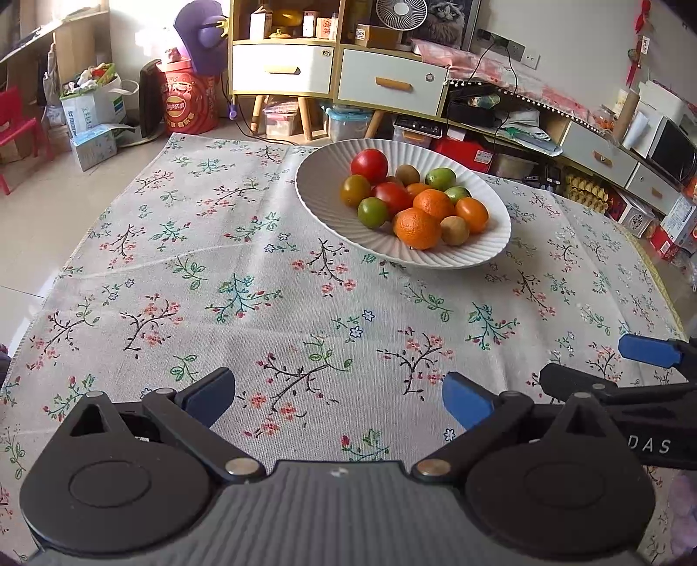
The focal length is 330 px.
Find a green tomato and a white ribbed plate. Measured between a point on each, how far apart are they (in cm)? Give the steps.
Green tomato: pixel (373, 213), depth: about 26.7 cm
White ribbed plate: pixel (323, 171), depth: about 30.5 cm
Gap across the image: about 7.0 cm
Depth gap = 30.5 - 26.7 = 3.8 cm
Distance = sqrt(gap across the image^2 + depth gap^2) = sqrt(7.0^2 + 3.8^2) = 8.0 cm
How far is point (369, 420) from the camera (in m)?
0.19
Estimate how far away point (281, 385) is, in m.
0.20
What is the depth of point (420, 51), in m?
0.85
